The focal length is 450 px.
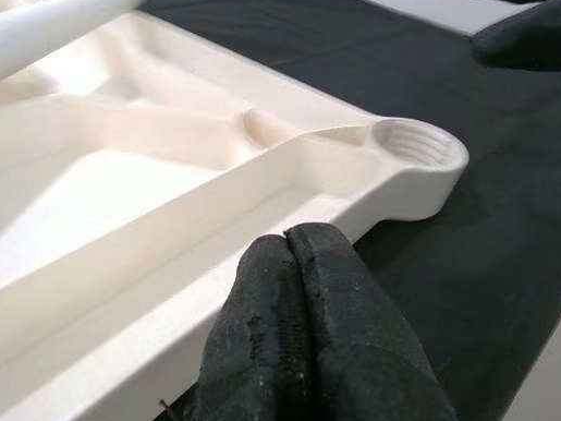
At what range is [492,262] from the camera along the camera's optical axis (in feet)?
0.77

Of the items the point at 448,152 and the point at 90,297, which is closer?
the point at 90,297

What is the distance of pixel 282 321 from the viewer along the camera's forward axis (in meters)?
0.07

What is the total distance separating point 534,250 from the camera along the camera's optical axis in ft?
0.81

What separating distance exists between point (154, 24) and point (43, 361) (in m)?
0.24

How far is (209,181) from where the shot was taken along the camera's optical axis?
0.609 feet

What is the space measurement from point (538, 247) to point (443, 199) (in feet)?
0.20

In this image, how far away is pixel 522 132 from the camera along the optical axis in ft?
1.21

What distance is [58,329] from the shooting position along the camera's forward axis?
0.15 m

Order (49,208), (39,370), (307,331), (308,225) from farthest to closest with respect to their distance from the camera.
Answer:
(49,208), (39,370), (308,225), (307,331)

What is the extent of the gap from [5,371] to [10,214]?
8.6 centimetres

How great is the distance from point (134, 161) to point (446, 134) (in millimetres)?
174

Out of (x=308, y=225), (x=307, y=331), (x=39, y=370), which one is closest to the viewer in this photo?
(x=307, y=331)

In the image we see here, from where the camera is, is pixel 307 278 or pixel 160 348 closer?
pixel 307 278

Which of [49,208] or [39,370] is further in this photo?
[49,208]

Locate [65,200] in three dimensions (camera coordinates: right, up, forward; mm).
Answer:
(-103, 5, 209)

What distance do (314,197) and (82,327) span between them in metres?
0.12

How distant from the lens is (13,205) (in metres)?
0.20

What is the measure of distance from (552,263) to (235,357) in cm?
23.5

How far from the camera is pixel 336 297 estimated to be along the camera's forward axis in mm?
68

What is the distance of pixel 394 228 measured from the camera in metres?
0.23

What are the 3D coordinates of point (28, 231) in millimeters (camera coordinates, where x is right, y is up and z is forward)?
(-111, -9, 191)

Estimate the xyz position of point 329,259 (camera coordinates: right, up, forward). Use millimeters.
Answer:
(8, -8, 77)
